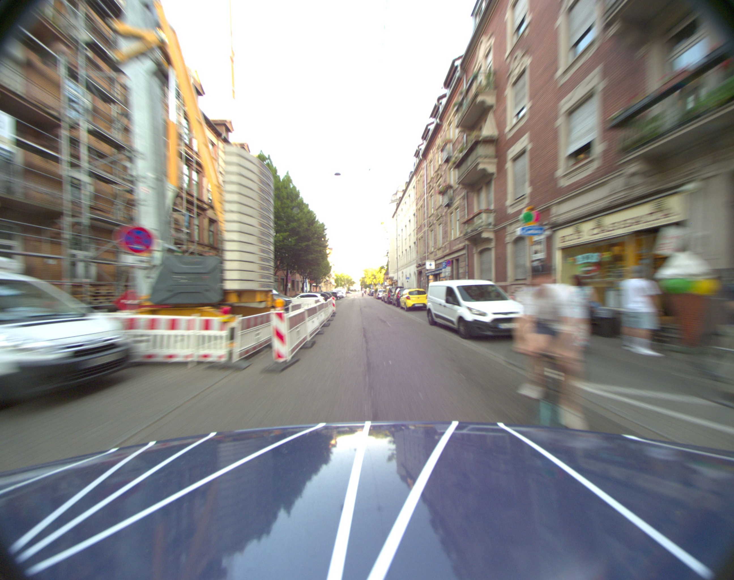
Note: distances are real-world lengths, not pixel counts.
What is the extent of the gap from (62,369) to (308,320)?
17.0 feet

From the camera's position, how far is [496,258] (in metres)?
13.3

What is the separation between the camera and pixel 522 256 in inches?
450

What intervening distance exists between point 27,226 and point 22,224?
0.57 ft

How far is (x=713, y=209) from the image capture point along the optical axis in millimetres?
5120

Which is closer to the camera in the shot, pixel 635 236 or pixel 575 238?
pixel 635 236

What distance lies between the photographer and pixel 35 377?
325 cm

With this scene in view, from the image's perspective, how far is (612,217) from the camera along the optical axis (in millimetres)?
7152

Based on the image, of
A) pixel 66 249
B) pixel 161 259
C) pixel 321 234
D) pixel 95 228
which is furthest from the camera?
pixel 321 234

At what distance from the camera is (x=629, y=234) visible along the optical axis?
6.69m

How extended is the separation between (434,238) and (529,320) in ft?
74.0

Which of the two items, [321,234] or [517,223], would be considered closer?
[517,223]

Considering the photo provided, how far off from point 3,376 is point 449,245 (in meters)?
20.2

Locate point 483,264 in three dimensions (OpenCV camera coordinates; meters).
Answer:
(6.73, -1.63, 15.12)

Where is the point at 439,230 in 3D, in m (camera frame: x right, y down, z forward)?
(6.37, -5.53, 23.03)

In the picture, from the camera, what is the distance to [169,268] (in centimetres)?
729

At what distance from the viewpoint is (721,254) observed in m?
5.01

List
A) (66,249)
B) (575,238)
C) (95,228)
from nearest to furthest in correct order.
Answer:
(575,238)
(66,249)
(95,228)

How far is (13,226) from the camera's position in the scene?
8860 mm

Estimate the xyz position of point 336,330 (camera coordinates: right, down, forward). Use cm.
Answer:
(-138, 163, 1113)

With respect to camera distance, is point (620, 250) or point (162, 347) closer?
point (162, 347)

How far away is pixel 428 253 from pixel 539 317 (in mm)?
24388

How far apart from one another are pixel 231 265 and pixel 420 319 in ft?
30.6
